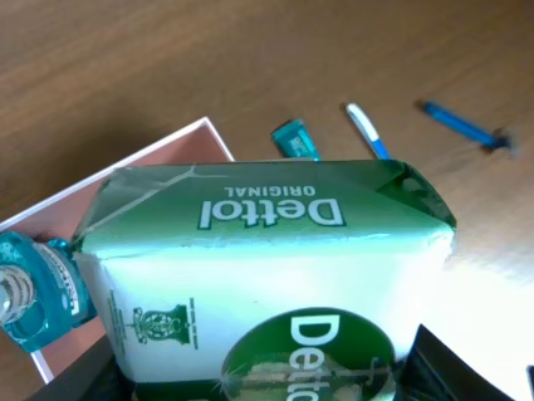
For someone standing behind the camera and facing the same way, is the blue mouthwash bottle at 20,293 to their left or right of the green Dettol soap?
Left
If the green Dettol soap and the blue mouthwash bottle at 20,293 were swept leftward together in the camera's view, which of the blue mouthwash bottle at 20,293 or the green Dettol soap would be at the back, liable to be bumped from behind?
The green Dettol soap
